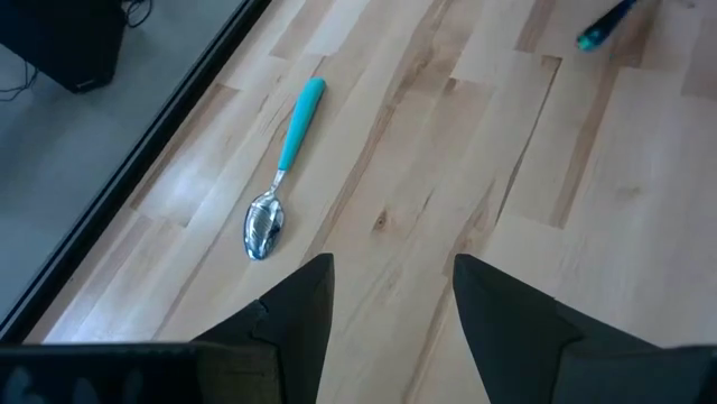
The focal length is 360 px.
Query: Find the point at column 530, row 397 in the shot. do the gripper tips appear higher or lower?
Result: higher
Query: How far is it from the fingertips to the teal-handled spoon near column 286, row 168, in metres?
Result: 0.252 m
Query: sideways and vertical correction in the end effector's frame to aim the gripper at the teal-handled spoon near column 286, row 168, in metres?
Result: left 0.082 m / down 0.029 m
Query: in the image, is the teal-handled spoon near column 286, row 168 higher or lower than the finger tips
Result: higher
